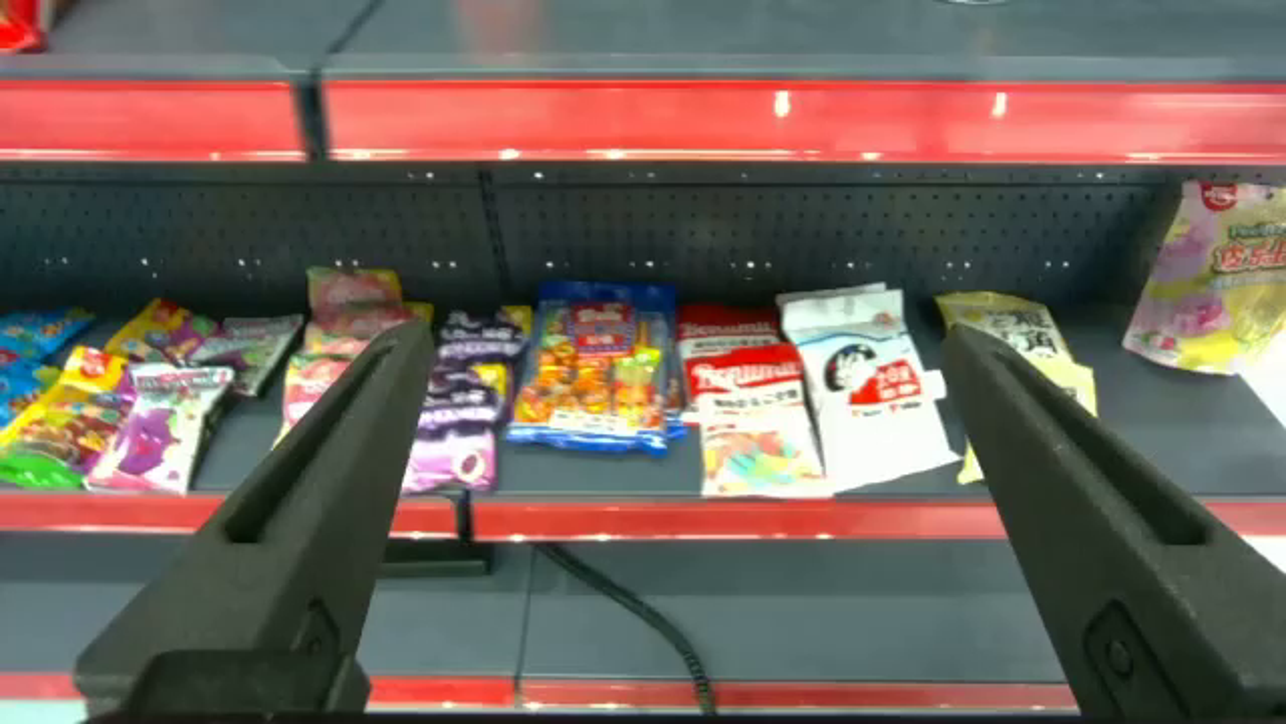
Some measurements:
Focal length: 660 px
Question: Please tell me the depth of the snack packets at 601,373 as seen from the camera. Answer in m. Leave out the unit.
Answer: 0.70

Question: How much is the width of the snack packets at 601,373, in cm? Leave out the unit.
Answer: 16

